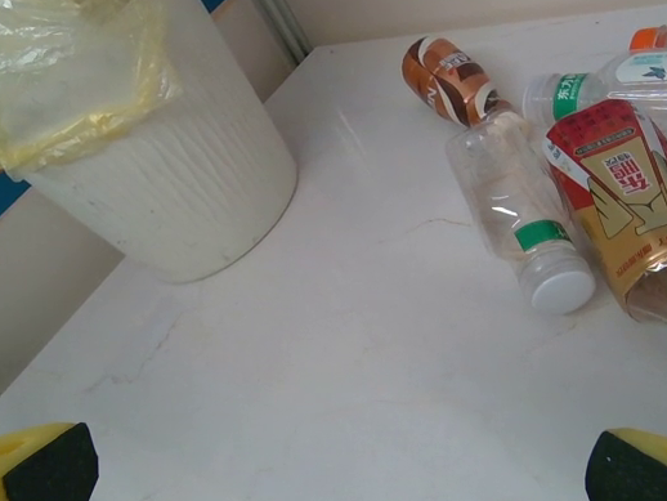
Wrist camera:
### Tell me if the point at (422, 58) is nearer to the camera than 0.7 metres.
yep

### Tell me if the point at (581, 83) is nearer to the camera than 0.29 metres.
nope

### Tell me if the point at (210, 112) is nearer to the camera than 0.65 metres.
yep

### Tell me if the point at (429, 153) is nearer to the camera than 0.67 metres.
yep

